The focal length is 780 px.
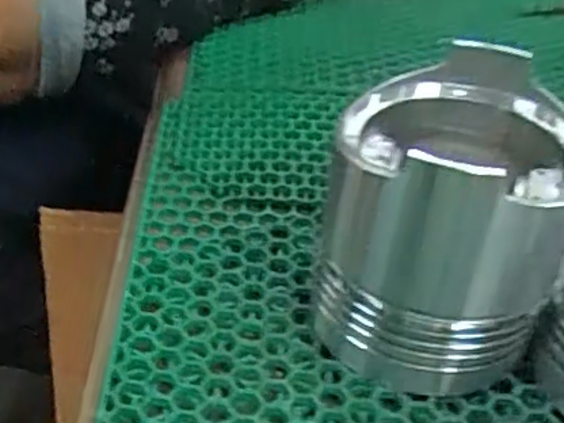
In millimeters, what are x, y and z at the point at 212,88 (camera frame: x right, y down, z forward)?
(-41, -69, 452)

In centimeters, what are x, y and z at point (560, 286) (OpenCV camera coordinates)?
(9.6, 2.7, 28.1)

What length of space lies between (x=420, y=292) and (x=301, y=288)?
6.4 centimetres

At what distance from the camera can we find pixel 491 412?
0.282 metres

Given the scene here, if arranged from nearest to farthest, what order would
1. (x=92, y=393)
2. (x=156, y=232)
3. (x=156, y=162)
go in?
(x=92, y=393), (x=156, y=232), (x=156, y=162)

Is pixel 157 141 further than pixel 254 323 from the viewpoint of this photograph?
Yes

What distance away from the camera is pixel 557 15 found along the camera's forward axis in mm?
575

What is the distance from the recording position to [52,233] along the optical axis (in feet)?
1.841

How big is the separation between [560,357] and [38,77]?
1.106 feet

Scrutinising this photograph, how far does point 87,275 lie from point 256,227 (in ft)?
0.762

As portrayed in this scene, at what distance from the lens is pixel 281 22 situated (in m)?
0.535

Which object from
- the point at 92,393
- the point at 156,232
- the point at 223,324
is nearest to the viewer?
the point at 92,393

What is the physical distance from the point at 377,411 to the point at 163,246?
126 mm

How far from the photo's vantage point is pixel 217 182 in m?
0.386

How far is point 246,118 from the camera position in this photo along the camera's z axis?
429 millimetres

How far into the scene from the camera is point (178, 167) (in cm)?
39.5

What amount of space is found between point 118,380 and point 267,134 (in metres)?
0.182

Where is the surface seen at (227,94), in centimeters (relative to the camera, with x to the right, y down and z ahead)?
(-3.2, -6.5, 44.8)

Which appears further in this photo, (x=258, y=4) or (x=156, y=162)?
(x=258, y=4)

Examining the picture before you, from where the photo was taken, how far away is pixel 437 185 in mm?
240

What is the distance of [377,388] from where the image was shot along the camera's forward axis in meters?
0.285

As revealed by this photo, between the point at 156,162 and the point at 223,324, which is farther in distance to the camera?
the point at 156,162
